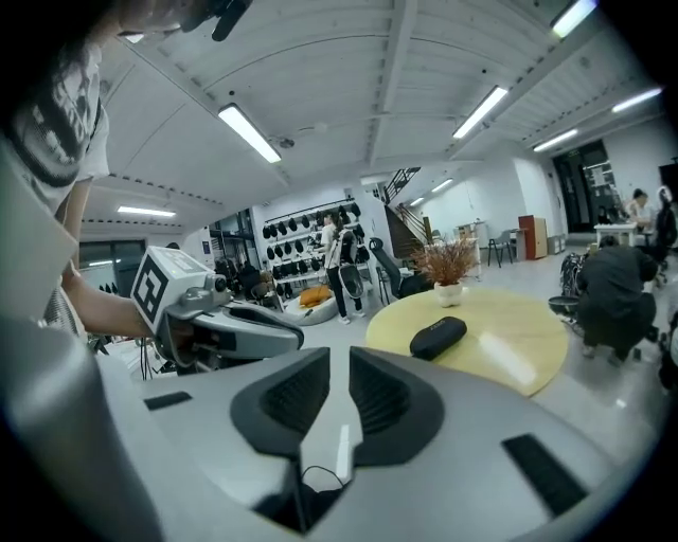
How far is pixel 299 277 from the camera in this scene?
3001mm

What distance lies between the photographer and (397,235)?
19.481ft

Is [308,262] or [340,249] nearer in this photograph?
[340,249]

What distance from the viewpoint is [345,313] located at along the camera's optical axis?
2.24m

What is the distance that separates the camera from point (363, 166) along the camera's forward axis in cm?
319.9

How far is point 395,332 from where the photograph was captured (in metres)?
0.45

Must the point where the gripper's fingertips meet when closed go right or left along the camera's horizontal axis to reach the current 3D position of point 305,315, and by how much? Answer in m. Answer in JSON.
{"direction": "left", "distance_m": 0.475}

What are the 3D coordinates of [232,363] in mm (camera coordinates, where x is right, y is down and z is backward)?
(-112, 102, -135)

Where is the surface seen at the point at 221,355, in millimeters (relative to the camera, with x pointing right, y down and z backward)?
(-116, 88, -126)

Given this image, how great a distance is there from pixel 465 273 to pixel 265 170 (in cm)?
344.7

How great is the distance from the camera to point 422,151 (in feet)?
9.55

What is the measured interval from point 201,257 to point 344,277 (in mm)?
4846

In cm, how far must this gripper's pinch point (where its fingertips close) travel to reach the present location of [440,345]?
31.0

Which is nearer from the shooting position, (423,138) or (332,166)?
(423,138)

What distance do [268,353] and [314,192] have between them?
6278mm

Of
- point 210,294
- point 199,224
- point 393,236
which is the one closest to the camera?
point 210,294

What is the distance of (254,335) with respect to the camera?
13.0 cm

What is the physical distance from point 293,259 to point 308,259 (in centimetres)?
28.2

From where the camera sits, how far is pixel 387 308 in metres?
0.63

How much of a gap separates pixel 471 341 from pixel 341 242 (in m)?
1.90

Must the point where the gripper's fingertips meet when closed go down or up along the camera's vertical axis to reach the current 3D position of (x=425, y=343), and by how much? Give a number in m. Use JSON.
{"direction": "down", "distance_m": 0.110}

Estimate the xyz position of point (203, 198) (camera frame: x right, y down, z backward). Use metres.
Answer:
(-3.006, -1.539, -2.783)

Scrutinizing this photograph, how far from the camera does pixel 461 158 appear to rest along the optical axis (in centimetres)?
286.5

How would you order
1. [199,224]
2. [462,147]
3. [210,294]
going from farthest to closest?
[199,224] > [462,147] > [210,294]

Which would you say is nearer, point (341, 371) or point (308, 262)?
point (341, 371)

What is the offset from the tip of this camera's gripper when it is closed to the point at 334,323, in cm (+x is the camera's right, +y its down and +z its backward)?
(-5.4, 77.0, -215.2)

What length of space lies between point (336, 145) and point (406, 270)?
250.1 cm
